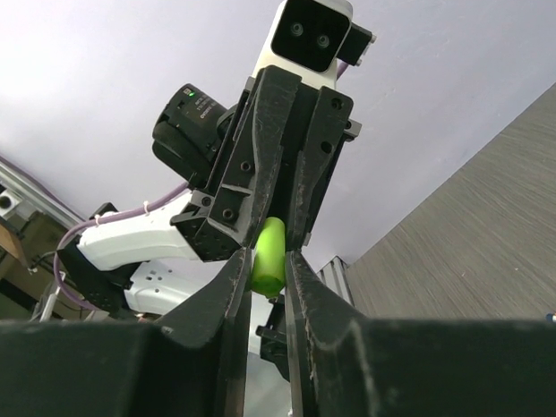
**Work out how far the surface at <217, 317> is from the camera's viewpoint. I need it in cm.**
~8.1 centimetres

**What's the length of the vector from the surface at <528, 306> to the surface at <546, 144>? I need it in cm.**
~26.8 centimetres

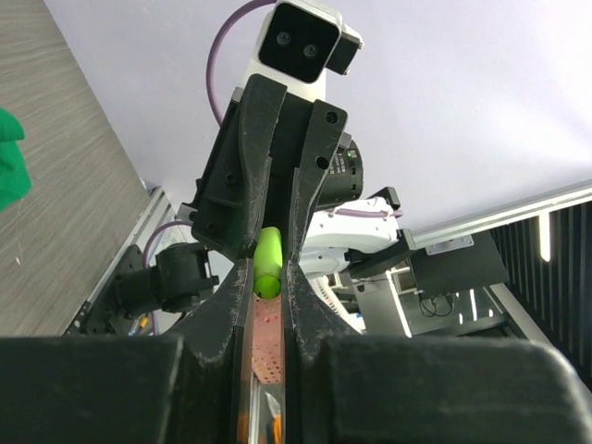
**Work out how far the surface at <273, 290> is from the camera's viewpoint. I need it in cm.**
~13.7 centimetres

**What's the length of the vector from the surface at <273, 290> to the surface at <588, 131>? I need it in cm.**
~90.1 centimetres

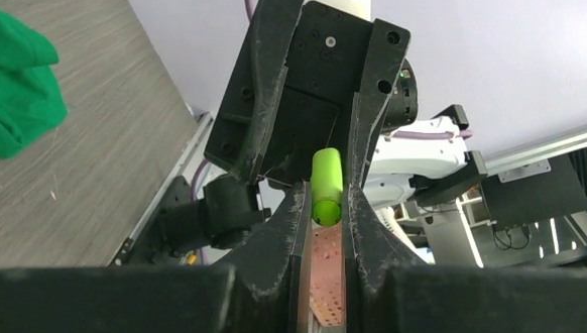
**Work out how far the surface at <277, 124> is from the camera's viewpoint. I need it in cm.**
~23.5 centimetres

**What's the length of the vector from the surface at <277, 124> to the surface at <254, 47>? I need it in cm.**
~4.8 centimetres

